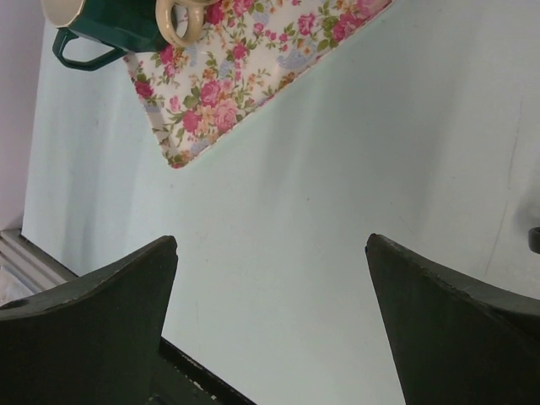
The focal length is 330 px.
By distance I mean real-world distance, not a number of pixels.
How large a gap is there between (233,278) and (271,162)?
0.441ft

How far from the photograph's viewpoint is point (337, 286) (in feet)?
1.007

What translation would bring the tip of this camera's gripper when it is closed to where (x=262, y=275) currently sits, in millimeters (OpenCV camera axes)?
(-10, 57, 197)

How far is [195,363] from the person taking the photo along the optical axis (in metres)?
0.402

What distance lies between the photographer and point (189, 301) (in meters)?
0.400

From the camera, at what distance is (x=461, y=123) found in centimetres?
25.0

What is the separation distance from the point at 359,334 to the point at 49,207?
530 millimetres

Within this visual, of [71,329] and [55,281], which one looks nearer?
[71,329]

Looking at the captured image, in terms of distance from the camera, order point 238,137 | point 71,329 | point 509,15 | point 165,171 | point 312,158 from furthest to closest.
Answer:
point 165,171
point 238,137
point 312,158
point 509,15
point 71,329

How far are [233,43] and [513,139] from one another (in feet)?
0.887

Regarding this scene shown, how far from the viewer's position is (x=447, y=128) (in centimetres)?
25.5

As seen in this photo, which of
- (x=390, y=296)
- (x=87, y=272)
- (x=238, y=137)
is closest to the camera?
(x=390, y=296)

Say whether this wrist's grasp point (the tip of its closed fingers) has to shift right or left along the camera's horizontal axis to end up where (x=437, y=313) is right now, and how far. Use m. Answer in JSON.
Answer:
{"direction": "right", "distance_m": 0.044}

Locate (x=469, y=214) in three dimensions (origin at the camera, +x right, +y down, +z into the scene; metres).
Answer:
(0.150, 0.008, 0.251)

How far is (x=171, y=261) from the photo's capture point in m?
0.141

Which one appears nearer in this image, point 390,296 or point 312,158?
point 390,296

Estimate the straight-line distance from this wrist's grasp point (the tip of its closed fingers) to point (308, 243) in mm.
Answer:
174

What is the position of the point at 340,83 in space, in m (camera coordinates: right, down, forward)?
(0.060, -0.109, 0.294)

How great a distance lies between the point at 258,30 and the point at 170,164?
17.2 centimetres

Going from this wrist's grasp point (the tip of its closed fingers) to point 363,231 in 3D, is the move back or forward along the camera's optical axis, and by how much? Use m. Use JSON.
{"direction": "forward", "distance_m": 0.143}

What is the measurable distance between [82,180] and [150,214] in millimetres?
157

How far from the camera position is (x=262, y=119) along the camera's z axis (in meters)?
0.335

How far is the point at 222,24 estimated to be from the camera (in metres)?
0.349

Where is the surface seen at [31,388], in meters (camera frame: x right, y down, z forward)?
(-0.048, 0.036, 0.065)

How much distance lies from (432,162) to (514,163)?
0.178 feet

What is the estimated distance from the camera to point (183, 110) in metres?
0.383

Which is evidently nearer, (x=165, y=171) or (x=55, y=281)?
(x=165, y=171)
